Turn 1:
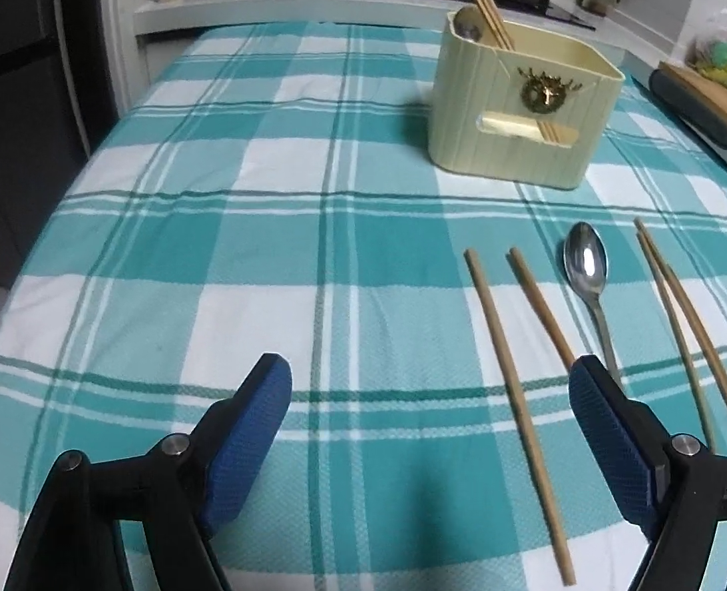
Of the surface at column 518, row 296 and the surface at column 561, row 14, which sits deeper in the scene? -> The surface at column 561, row 14
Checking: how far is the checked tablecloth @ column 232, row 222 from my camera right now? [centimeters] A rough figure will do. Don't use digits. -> Thirty centimetres
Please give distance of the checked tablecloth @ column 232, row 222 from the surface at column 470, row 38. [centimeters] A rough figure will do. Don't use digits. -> Twenty-nine centimetres
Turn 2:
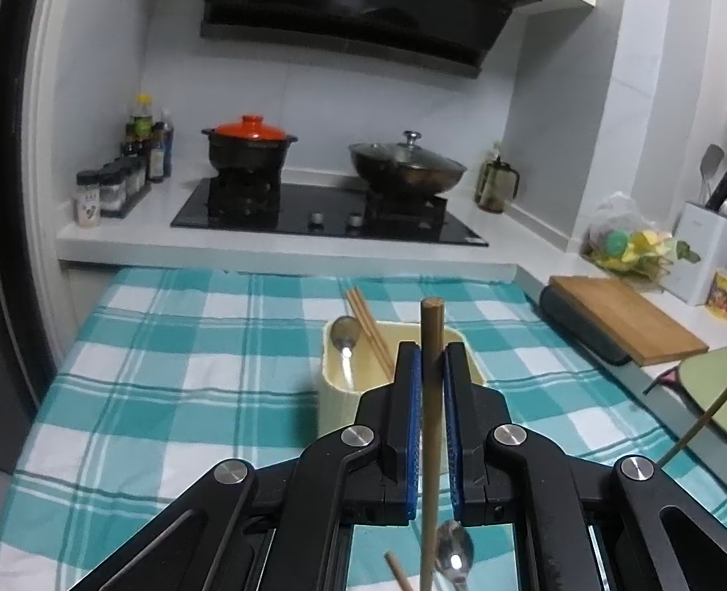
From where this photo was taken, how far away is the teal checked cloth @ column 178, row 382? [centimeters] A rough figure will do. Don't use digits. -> Fifty centimetres
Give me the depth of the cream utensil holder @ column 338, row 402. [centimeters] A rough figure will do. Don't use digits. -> Thirty-seven centimetres
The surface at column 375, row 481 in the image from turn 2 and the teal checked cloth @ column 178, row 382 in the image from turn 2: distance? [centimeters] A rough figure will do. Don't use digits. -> Fifty centimetres
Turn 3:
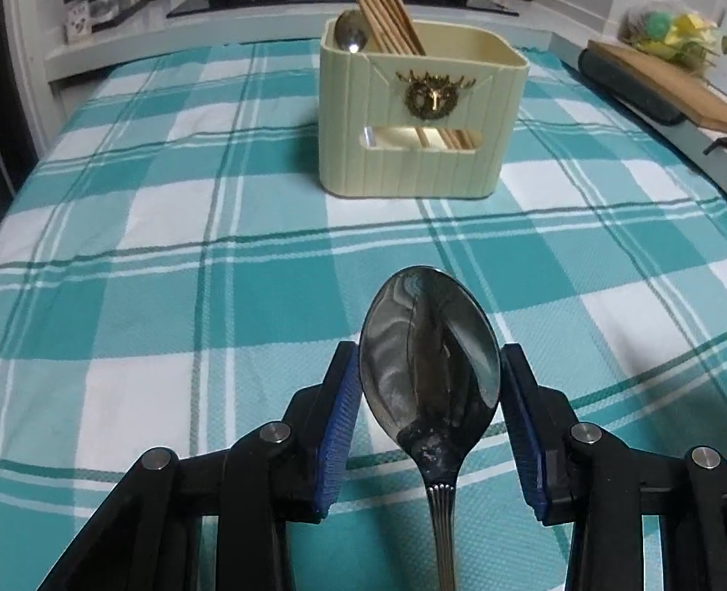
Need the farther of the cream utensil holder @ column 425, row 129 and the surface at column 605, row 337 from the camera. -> The cream utensil holder @ column 425, row 129
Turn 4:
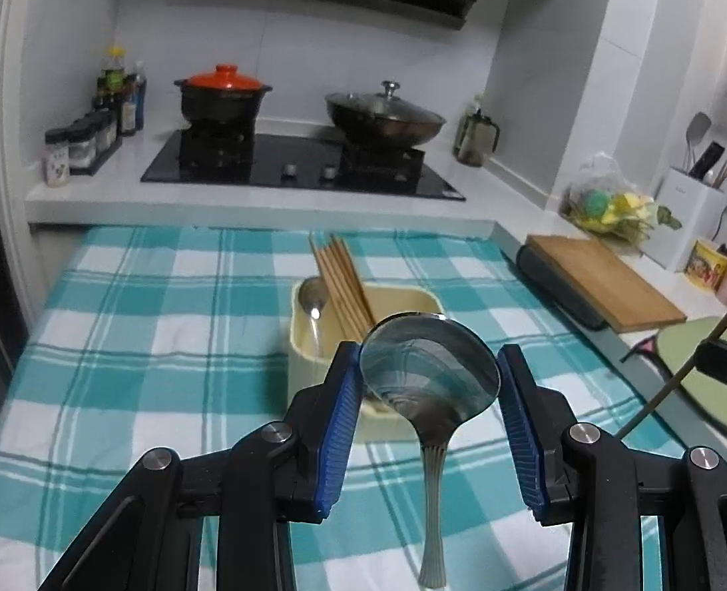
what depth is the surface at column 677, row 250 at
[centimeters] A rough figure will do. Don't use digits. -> Eighty-one centimetres
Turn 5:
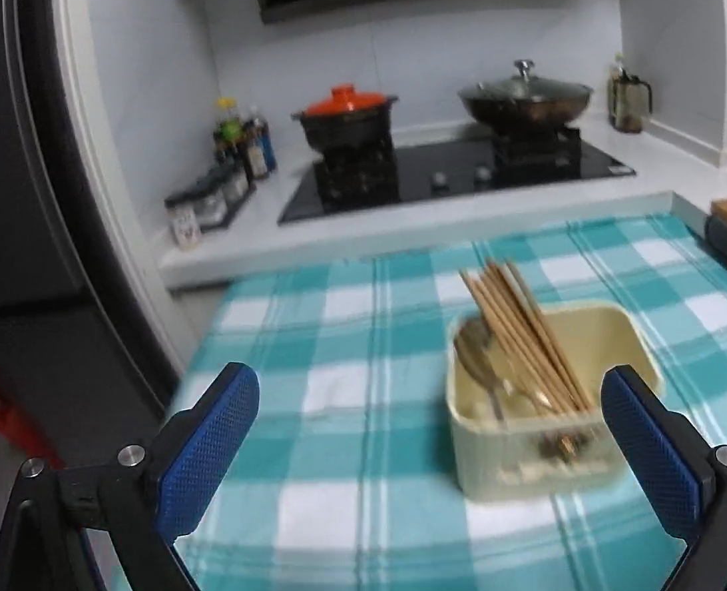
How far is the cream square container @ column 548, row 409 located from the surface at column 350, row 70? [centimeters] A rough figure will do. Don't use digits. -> One hundred six centimetres
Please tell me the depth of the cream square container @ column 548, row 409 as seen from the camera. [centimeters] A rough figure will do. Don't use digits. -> Thirty-three centimetres
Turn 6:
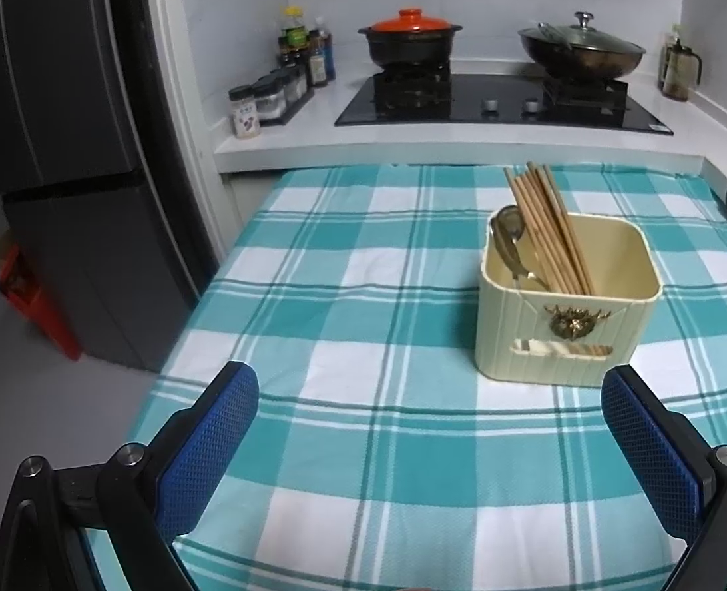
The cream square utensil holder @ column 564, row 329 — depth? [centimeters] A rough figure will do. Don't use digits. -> Thirty-two centimetres
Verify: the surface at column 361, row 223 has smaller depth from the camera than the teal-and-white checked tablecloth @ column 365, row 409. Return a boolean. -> False
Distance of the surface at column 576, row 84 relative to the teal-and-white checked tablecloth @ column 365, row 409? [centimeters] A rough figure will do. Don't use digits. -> Eighty-seven centimetres
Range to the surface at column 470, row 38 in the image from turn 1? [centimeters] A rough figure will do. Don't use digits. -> Thirty-five centimetres
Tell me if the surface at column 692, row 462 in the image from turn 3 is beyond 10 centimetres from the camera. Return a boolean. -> False
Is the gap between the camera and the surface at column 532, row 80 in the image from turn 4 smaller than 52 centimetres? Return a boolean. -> False
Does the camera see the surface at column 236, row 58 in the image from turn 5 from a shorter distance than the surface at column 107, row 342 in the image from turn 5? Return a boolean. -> False
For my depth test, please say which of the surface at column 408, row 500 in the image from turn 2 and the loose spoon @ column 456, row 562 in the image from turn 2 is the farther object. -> The loose spoon @ column 456, row 562 in the image from turn 2
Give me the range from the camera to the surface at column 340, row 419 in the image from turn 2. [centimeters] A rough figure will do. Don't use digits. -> Thirty-eight centimetres
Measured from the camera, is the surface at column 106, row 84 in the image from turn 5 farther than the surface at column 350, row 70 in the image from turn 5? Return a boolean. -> False
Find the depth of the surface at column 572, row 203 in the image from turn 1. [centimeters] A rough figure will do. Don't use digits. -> Thirty-five centimetres
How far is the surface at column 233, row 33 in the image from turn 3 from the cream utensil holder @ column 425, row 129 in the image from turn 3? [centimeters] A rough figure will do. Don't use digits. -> Fifty-two centimetres
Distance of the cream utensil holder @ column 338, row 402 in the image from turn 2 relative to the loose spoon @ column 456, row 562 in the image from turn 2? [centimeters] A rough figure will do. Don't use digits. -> Nineteen centimetres
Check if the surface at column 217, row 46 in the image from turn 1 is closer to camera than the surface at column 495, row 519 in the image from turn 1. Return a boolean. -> False
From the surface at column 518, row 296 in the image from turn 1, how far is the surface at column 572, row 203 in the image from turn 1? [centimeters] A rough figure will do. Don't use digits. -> Fourteen centimetres
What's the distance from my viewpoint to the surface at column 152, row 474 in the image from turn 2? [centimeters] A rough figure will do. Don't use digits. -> Thirty-seven centimetres
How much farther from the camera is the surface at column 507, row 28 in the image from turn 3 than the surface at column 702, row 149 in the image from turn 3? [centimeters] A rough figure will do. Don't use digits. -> Twenty-six centimetres
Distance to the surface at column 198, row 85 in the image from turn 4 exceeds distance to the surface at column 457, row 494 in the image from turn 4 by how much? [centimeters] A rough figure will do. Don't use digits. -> Forty centimetres
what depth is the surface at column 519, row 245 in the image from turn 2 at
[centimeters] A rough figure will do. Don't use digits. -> One hundred four centimetres
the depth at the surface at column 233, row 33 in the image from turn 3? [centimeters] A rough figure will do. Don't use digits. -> Fifty-nine centimetres
